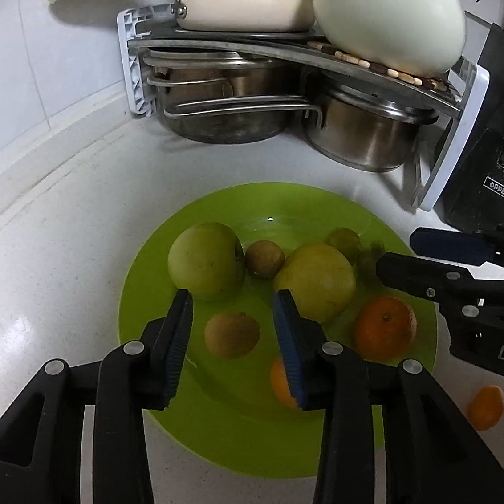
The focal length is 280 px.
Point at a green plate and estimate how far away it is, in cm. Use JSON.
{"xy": [225, 412], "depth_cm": 12.5}
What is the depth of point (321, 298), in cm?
14.3
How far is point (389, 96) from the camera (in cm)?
22.2
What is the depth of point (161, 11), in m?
0.282
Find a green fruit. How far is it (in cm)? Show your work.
Location: (205, 259)
Edge pixels: (167, 261), (243, 261)
Apparent size = 243 − 167 = 76 px
Physical size ≈ 4.5 cm
Depth = focal length × physical size / apparent size = 280 × 4.5 / 76 = 16.6 cm
